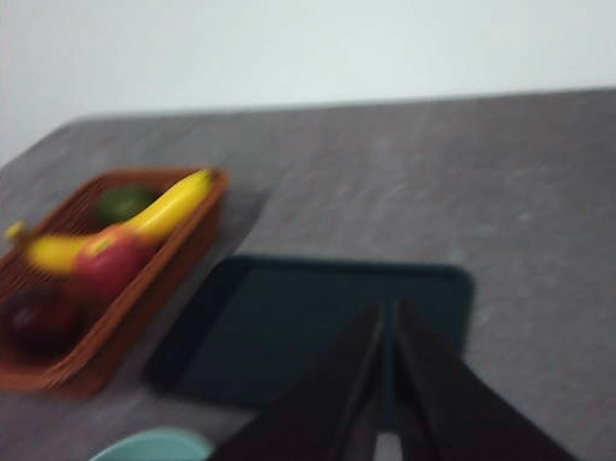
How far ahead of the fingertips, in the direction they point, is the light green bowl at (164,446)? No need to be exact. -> 167 mm ahead.
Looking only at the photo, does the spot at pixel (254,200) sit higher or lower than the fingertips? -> The spot at pixel (254,200) is higher in the photo.
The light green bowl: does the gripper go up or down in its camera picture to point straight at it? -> Down, as the camera sees it.
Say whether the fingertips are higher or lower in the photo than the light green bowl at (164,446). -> The fingertips are higher in the photo.
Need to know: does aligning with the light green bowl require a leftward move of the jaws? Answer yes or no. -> Yes.
